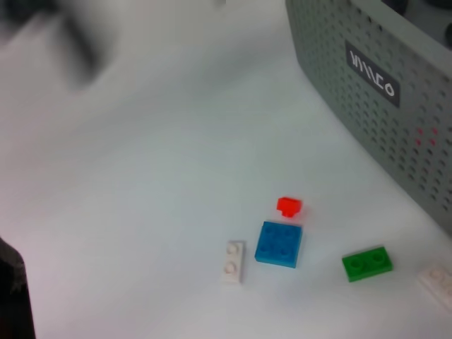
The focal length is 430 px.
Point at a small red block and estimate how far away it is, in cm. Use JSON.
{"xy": [289, 206], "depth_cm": 33.9}
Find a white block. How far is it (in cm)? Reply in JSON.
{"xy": [231, 273], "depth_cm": 33.4}
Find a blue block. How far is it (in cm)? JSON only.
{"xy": [280, 239], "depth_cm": 32.8}
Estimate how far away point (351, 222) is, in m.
0.33
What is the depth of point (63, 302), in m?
0.36
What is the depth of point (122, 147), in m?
0.44
